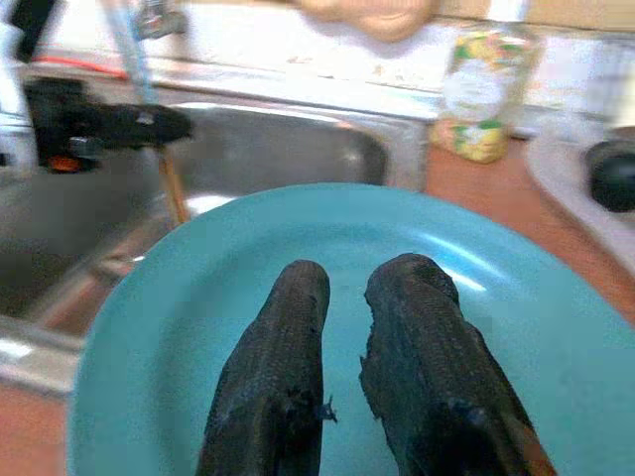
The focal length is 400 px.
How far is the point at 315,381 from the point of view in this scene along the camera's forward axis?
64 mm

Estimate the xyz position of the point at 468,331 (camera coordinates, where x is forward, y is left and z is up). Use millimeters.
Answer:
(70, -27, -18)

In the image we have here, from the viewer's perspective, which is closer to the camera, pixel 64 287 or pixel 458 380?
pixel 458 380

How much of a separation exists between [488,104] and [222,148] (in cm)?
33.6

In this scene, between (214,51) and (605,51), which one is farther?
(214,51)

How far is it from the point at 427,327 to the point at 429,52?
514mm

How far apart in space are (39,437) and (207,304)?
85mm

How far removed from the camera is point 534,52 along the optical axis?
14.46 inches

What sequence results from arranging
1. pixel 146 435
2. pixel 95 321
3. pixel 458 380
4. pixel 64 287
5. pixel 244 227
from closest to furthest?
pixel 458 380, pixel 146 435, pixel 95 321, pixel 244 227, pixel 64 287

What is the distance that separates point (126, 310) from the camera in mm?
165

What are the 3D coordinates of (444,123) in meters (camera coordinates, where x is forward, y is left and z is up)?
(0.427, -0.140, 0.118)

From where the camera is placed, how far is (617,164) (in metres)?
0.29

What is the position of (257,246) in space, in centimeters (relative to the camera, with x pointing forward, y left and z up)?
(21.6, 3.1, -0.8)

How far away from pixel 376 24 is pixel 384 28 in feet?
0.04

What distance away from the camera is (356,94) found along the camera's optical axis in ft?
1.74

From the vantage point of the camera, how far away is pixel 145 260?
0.19 meters

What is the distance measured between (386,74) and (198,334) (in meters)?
0.47

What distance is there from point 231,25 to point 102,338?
0.53 meters

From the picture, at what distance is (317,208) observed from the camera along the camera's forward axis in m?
0.24

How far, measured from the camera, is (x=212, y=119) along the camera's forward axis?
53.1cm

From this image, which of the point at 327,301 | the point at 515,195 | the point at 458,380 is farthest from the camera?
the point at 515,195

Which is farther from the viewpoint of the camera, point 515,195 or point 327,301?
point 515,195

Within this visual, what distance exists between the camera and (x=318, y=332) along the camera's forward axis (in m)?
0.07
